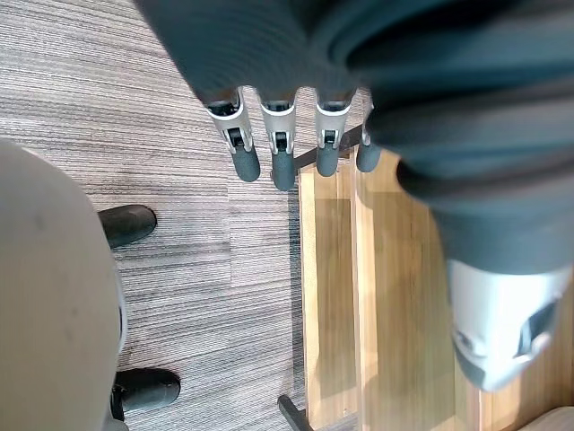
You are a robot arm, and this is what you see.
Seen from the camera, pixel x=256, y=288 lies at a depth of 23 inches.
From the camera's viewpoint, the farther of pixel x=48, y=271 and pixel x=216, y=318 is pixel x=216, y=318.
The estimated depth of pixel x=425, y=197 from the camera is 2 inches.
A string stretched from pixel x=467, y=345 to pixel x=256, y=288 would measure 22 inches.
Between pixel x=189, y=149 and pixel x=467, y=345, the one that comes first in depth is pixel x=467, y=345.
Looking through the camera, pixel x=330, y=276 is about 22 inches away.
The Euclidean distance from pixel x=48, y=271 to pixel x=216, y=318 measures 18 inches.
